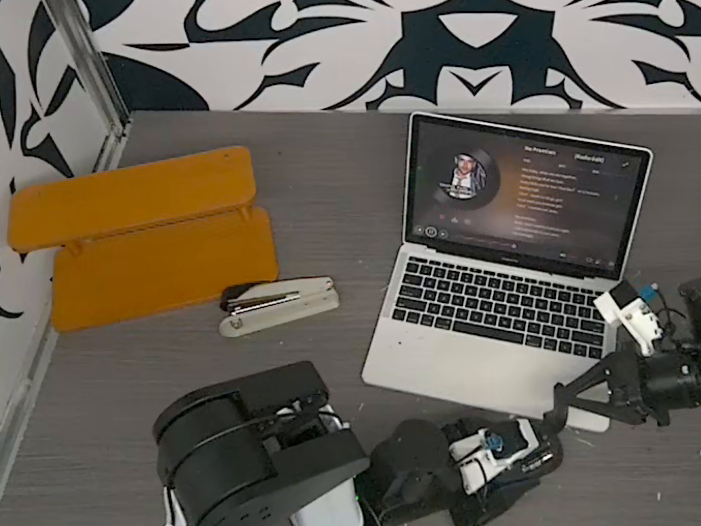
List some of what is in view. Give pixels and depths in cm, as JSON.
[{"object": "beige black stapler", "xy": [249, 306], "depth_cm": 97.8}]
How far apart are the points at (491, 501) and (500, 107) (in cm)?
64.1
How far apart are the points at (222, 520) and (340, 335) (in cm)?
50.8
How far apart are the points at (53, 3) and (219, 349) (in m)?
0.55
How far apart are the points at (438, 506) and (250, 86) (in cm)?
72.5
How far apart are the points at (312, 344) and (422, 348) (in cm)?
14.2
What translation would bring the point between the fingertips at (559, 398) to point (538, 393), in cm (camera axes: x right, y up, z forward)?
-0.9, -2.2, 10.3
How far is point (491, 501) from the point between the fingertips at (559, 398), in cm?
12.9
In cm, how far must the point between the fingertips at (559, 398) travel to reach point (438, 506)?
16.9
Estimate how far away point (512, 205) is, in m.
0.99
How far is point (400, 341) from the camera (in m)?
0.96
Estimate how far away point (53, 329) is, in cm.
101.9
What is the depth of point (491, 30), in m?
1.14
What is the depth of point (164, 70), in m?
1.19
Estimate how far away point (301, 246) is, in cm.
105.5
